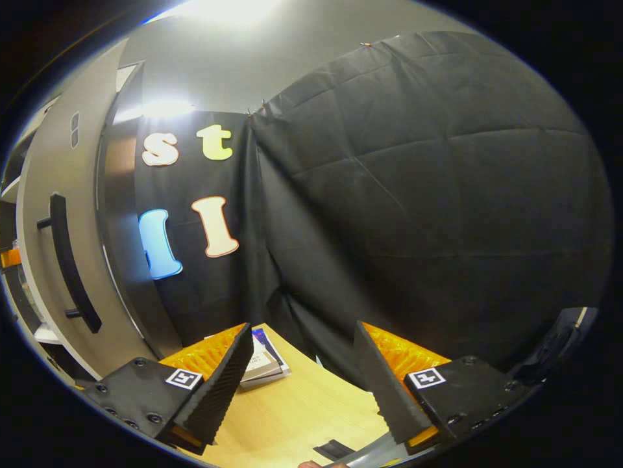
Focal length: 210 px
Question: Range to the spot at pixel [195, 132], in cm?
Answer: ~90.3 centimetres

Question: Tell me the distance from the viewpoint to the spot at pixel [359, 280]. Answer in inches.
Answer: ~29.0 inches

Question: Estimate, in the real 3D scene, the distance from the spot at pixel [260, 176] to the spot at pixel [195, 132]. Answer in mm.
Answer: ~507 millimetres

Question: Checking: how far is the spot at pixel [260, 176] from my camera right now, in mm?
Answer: ~1082 millimetres

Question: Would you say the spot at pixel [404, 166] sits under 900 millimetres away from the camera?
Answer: yes

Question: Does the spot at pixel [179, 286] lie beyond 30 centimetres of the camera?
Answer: yes

